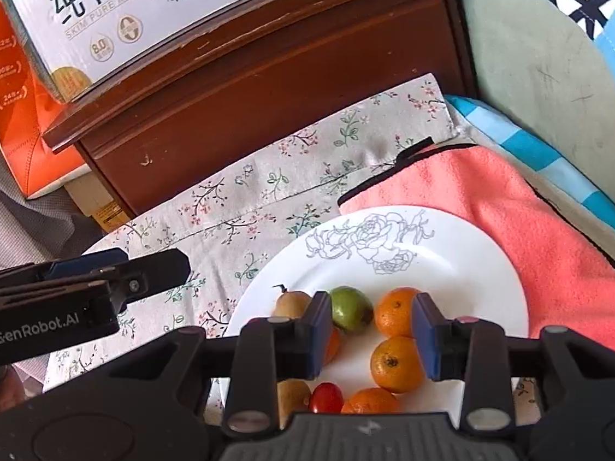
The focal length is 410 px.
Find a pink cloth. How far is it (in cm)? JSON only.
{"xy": [572, 286], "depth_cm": 21.1}
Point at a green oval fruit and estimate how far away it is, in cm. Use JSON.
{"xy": [350, 306], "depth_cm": 23.9}
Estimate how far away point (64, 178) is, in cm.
46.2
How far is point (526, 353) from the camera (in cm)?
8.5
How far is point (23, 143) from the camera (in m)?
0.424
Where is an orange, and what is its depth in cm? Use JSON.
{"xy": [396, 367], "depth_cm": 19.8}
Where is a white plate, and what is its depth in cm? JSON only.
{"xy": [380, 249], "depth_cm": 29.1}
